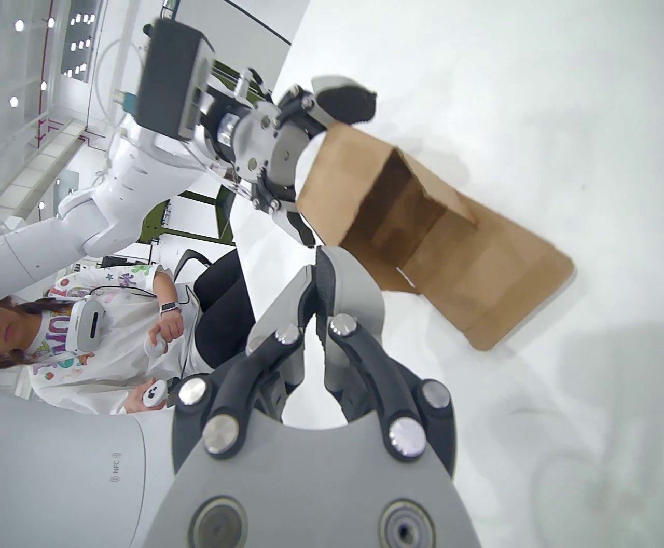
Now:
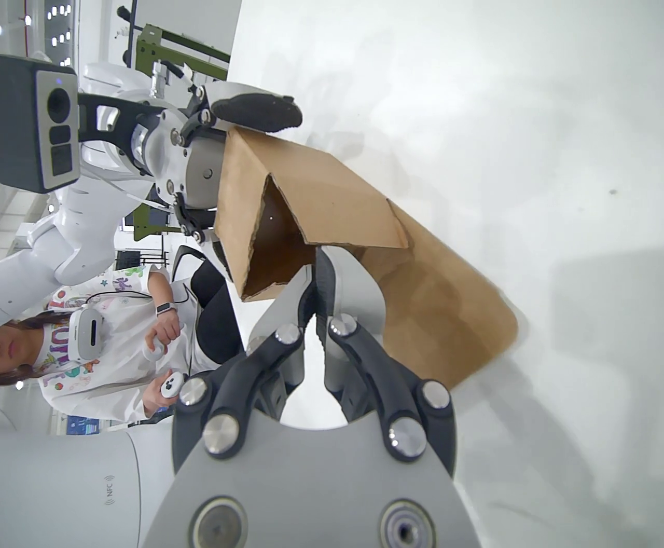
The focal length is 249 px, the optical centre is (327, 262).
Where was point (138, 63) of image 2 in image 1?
hidden
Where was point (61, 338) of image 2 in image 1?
[59, 327]
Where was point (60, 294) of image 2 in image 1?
[63, 282]
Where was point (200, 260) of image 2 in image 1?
[205, 266]
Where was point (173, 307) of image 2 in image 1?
[178, 307]
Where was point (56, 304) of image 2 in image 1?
[58, 291]
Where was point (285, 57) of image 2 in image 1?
hidden
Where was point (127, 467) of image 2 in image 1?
[135, 451]
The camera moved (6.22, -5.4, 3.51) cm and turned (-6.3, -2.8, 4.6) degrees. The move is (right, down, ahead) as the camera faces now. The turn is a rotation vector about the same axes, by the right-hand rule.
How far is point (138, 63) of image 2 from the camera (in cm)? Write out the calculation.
In image 1: hidden, so can't triangulate
Depth by eye ≈ 57.7 cm
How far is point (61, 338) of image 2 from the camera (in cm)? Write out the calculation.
In image 1: (59, 327)
Lens distortion: too large to triangulate
Depth by eye ≈ 66.3 cm
